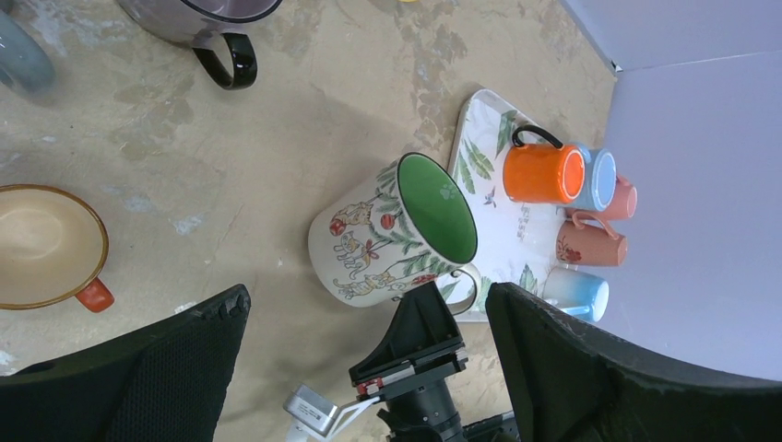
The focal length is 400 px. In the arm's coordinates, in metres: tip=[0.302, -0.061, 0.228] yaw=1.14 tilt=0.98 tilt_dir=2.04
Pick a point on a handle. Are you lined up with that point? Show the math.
Handle: pixel (237, 40)
Spot straight below the gripper: (192, 230)
Gap right in the image ≈ 0.007 m
Gap up in the image ≈ 0.122 m
Image right, in the arm's axes = (cos(yaw), sin(yaw)) = (cos(1.14), sin(1.14)) = (0.418, 0.909)
Image up, in the arm's axes = (-sin(yaw), cos(yaw)) = (-0.909, 0.418)
Move = gap right × image right + gap up × image up = 0.007 × (0.418, 0.909) + 0.122 × (-0.909, 0.418) = (-0.108, 0.057) m
Goal = tip + move = (0.302, -0.061) + (-0.108, 0.057) = (0.194, -0.004) m
Length of the move = √((-0.108)² + 0.057²) = 0.122 m
Lined up (within 0.02 m)? 0.122 ≥ 0.02, so no
